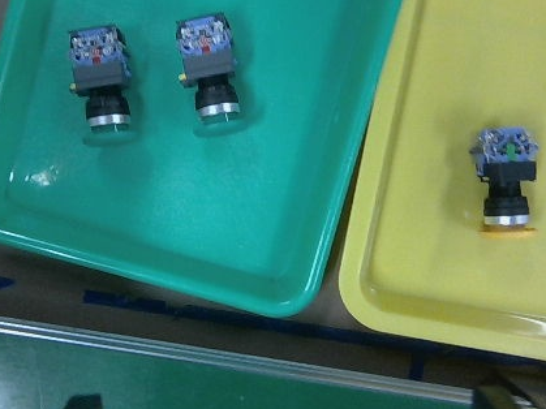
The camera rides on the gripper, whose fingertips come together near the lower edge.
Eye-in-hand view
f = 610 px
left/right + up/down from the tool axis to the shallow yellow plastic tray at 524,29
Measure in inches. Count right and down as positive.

7.4, -5.4

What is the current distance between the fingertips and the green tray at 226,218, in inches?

10.8

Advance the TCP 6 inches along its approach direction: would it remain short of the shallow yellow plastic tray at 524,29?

yep

